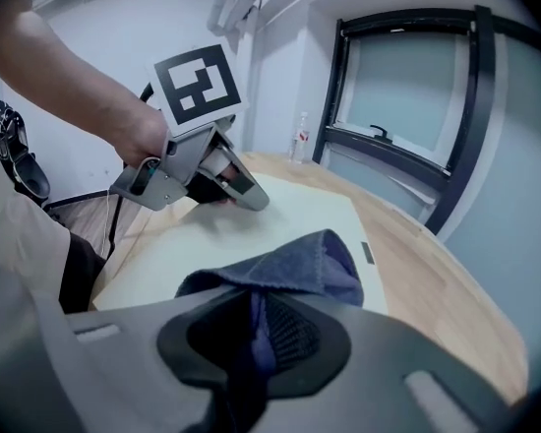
Say whether pixel (128, 230) sits closer to the lens than pixel (334, 95) does. True or false?
Answer: True
From where this photo was taken, how far away is pixel (239, 124)? Round it.
Answer: About 134 cm
How far away does pixel (152, 253) sit from the point where this was shot? Round it.
Answer: About 13 cm
